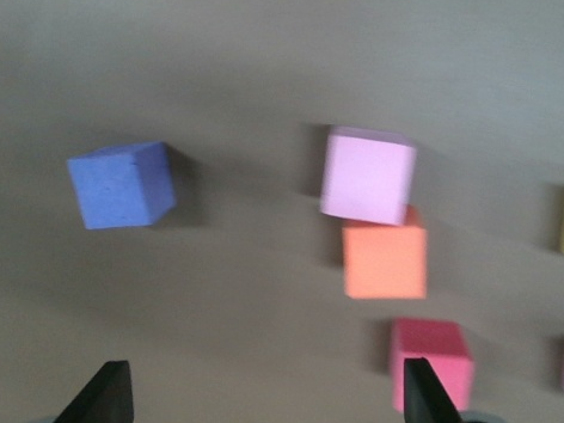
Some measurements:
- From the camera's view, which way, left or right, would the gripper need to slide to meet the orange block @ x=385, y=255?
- right
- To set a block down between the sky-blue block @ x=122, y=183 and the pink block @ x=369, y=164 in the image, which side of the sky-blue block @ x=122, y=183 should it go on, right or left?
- right
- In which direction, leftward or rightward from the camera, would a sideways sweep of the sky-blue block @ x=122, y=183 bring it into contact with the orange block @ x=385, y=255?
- rightward
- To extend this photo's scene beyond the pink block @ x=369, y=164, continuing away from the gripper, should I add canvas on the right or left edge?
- right
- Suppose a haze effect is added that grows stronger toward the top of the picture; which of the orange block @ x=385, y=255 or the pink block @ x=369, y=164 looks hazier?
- the pink block
